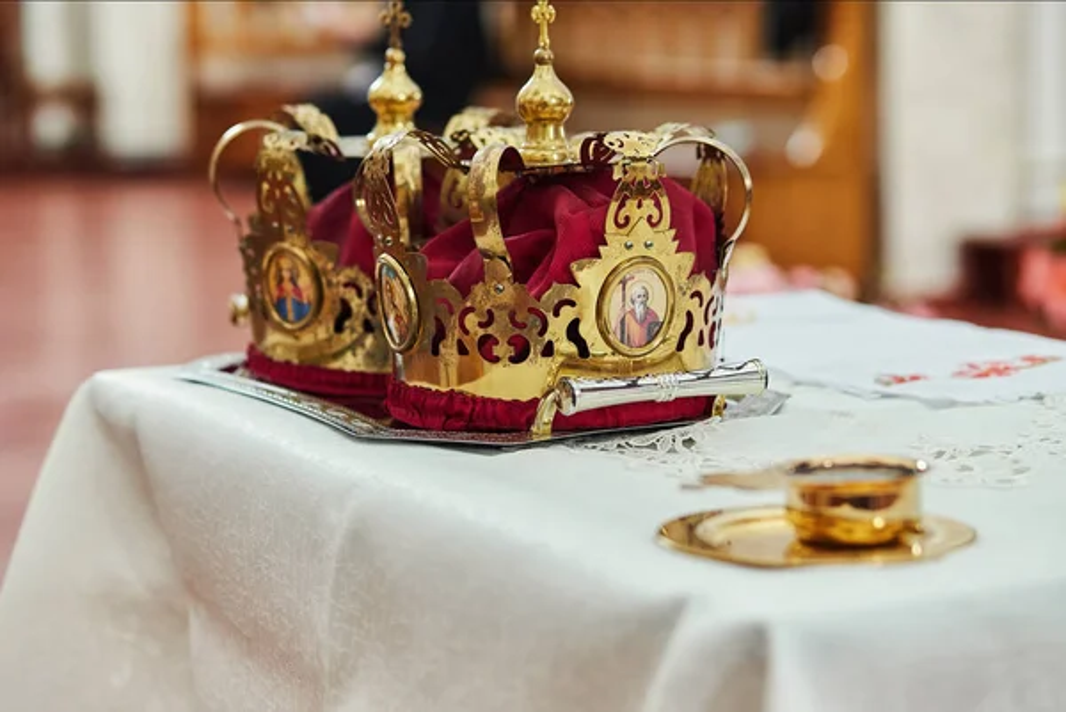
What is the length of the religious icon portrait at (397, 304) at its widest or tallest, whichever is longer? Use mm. I'd say 56 millimetres.
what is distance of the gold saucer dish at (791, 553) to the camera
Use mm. Its depth is about 1208 millimetres.
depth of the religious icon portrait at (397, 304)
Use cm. That's 155 centimetres.
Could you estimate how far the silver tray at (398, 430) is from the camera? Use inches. The depth is 59 inches.
